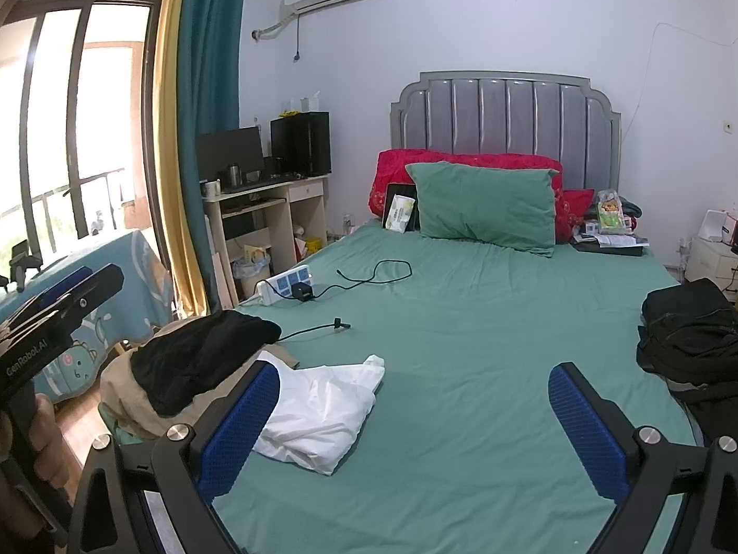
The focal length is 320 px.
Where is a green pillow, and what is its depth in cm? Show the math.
Pixel: (496, 206)
Edge pixels: (477, 240), (482, 167)
Size in the image = sqrt((482 - 477)^2 + (240 - 167)^2) = 73 px
Physical size ≈ 32.0 cm
Distance = focal length * physical size / size in the image = 320 * 32.0 / 73 = 140.3 cm
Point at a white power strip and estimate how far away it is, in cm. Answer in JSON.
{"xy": [281, 282], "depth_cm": 91.3}
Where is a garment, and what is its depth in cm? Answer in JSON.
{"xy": [313, 426], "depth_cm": 42.2}
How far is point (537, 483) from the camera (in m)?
0.366
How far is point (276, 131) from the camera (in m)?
1.927
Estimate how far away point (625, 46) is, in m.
1.310
